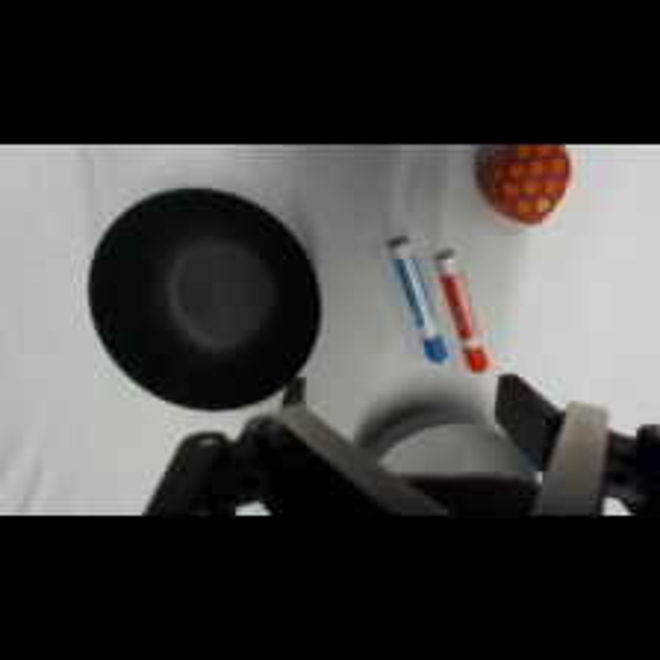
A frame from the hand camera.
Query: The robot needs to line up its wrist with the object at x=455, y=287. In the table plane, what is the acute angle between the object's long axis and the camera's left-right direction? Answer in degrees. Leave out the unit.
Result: 69
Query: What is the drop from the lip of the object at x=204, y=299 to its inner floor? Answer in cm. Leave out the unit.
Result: 5.7
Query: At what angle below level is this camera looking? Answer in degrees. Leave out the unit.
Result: 74
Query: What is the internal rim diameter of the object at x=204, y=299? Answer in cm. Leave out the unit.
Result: 16.5
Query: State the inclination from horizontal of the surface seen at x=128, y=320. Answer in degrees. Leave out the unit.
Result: 66
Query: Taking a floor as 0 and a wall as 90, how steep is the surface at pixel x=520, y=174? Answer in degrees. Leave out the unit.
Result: 21
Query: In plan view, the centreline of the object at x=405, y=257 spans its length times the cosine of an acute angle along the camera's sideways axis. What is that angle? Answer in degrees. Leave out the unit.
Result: 68
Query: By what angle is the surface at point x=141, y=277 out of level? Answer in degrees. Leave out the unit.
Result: 61
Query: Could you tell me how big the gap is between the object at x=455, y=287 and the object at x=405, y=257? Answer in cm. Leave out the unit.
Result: 1.4
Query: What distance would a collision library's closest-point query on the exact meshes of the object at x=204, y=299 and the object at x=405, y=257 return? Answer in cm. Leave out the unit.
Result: 7.6
